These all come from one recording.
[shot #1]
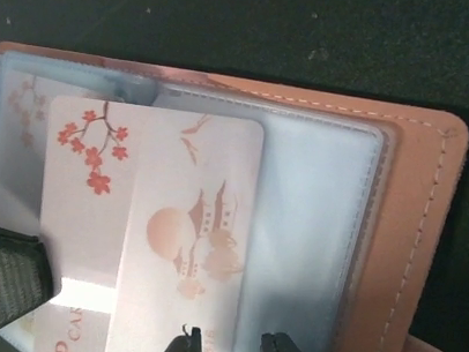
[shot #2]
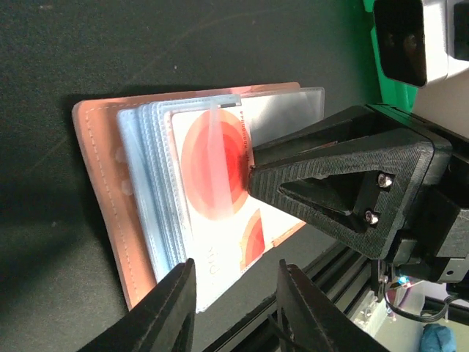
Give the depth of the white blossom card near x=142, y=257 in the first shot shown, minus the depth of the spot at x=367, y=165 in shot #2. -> -2.6 cm
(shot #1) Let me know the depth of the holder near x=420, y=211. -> around 8.0 cm
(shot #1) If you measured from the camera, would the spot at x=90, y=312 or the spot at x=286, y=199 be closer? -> the spot at x=286, y=199
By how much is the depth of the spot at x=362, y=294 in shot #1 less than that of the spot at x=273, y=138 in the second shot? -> 9.1 cm
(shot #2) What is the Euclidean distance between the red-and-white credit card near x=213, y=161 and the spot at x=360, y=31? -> around 27.0 cm
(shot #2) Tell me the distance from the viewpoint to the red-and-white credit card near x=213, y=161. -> around 13.3 cm
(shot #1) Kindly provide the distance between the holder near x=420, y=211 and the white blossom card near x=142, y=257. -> around 6.0 cm
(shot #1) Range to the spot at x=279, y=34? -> around 10.2 cm
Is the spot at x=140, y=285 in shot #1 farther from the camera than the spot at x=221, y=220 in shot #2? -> no
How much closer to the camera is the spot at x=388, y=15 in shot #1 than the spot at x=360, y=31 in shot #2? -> 21.8 cm
